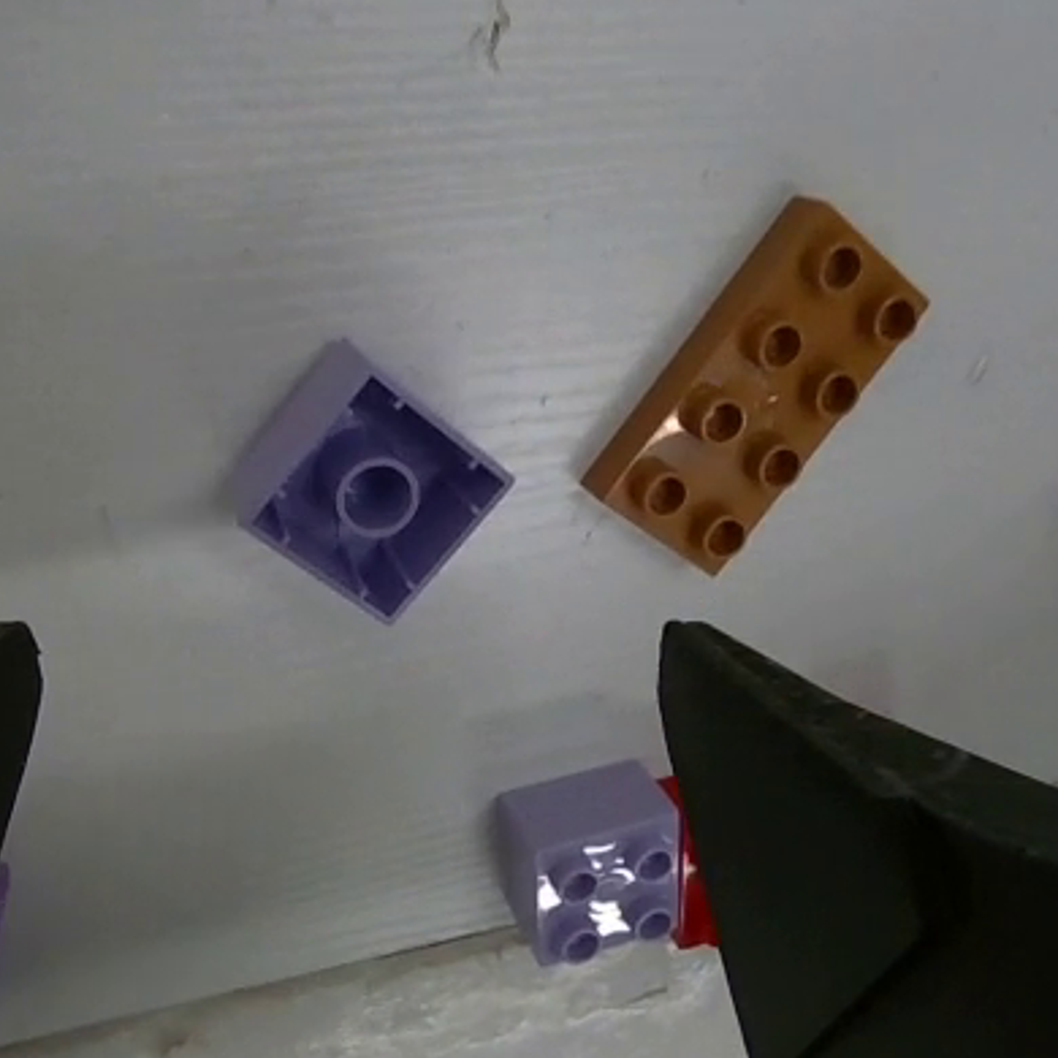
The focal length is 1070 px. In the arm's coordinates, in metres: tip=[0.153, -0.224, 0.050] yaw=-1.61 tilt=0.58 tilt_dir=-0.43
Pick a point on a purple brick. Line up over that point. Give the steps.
Purple brick: at (359, 486)
Spot straight below the gripper: (315, 593)
Offset right in the picture ≈ 0.007 m
Offset up in the picture ≈ 0.016 m
Picture right, in the arm's axes = (cos(yaw), sin(yaw)) = (cos(-1.61), sin(-1.61)) = (-0.039, -0.999)
Picture up, in the arm's axes = (-sin(yaw), cos(yaw)) = (0.999, -0.039)
Move = offset right * picture right + offset up * picture up = 0.007 * (-0.039, -0.999) + 0.016 * (0.999, -0.039) = (0.016, -0.008) m
Goal = tip + move = (0.153, -0.224) + (0.016, -0.008) = (0.169, -0.232) m
Distance to move = sqrt(0.016^2 + (-0.008)^2) = 0.018 m
Lined up before moving (within 0.02 m)? 0.018 < 0.02, so yes
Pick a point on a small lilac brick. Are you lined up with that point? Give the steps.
Small lilac brick: at (587, 842)
Spot straight below the gripper: (315, 593)
Offset right in the picture ≈ 0.054 m
Offset up in the picture ≈ -0.064 m
Picture right, in the arm's axes = (cos(yaw), sin(yaw)) = (cos(-1.61), sin(-1.61)) = (-0.039, -0.999)
Picture up, in the arm's axes = (-sin(yaw), cos(yaw)) = (0.999, -0.039)
Move = offset right * picture right + offset up * picture up = 0.054 * (-0.039, -0.999) + (-0.064) * (0.999, -0.039) = (-0.066, -0.051) m
Goal = tip + move = (0.153, -0.224) + (-0.066, -0.051) = (0.087, -0.275) m
Distance to move = sqrt((-0.066)^2 + (-0.051)^2) = 0.083 m
Lined up (within 0.02 m)? 0.083 >= 0.02, so no
